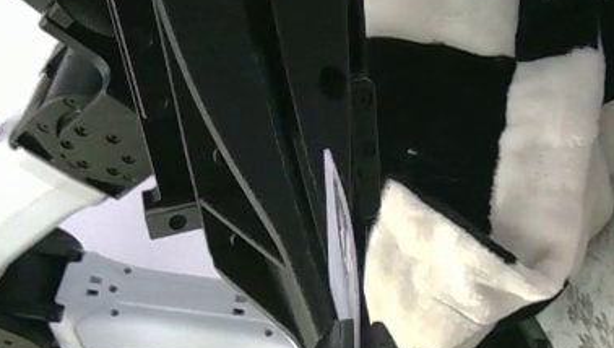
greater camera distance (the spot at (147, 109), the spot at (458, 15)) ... the spot at (458, 15)
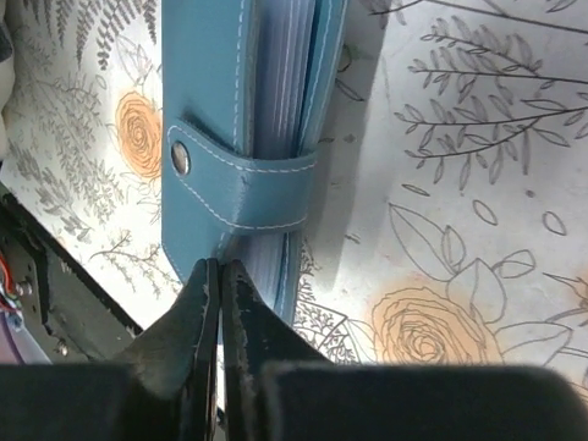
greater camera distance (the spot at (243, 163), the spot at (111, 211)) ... the spot at (111, 211)
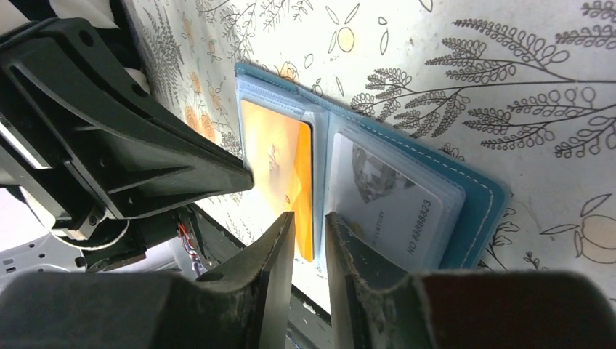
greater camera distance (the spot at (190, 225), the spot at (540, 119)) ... the spot at (190, 225)
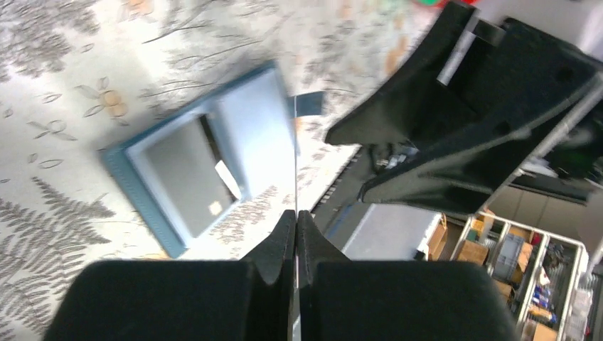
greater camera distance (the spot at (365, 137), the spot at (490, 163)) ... the spot at (365, 137)
